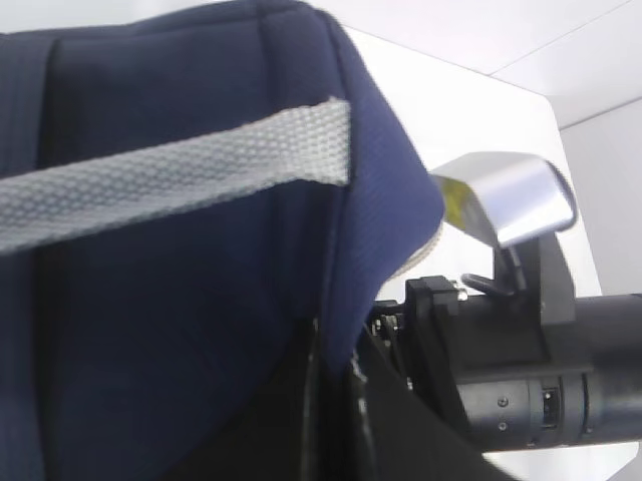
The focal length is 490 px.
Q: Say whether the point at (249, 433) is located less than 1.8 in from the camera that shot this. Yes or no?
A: No
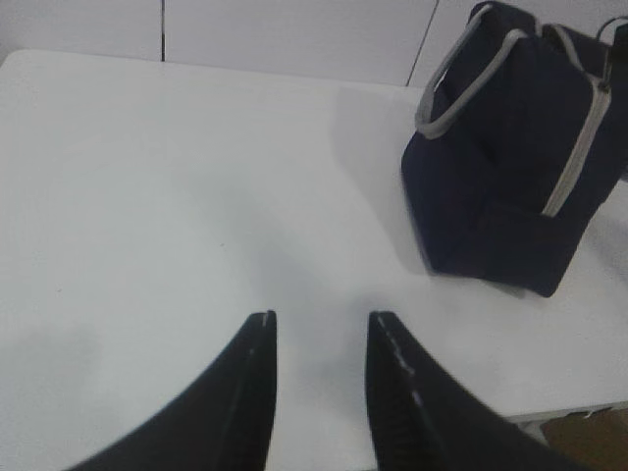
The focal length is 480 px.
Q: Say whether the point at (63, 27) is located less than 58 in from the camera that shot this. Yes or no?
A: Yes
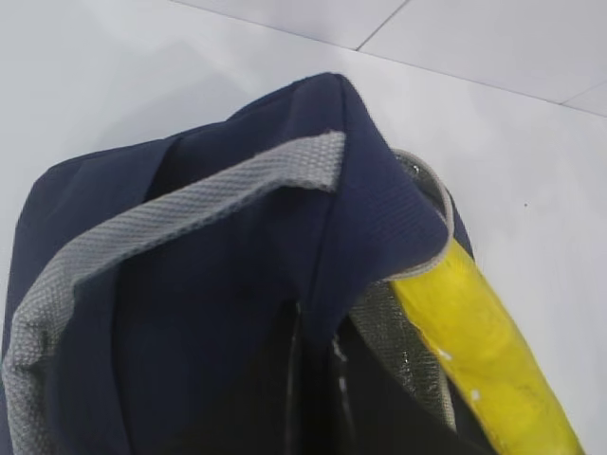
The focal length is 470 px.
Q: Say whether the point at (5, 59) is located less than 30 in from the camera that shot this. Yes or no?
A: Yes
